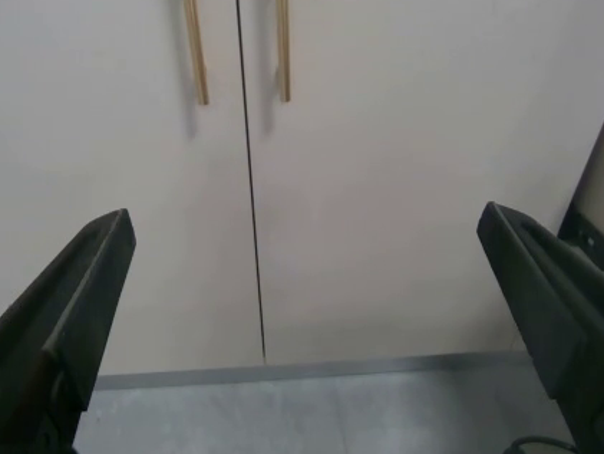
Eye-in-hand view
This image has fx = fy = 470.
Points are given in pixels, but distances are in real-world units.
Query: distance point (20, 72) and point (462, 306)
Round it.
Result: 68 centimeters.
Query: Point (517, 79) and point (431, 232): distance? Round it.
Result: 22 centimeters.
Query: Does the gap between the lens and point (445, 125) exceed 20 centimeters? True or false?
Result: True.
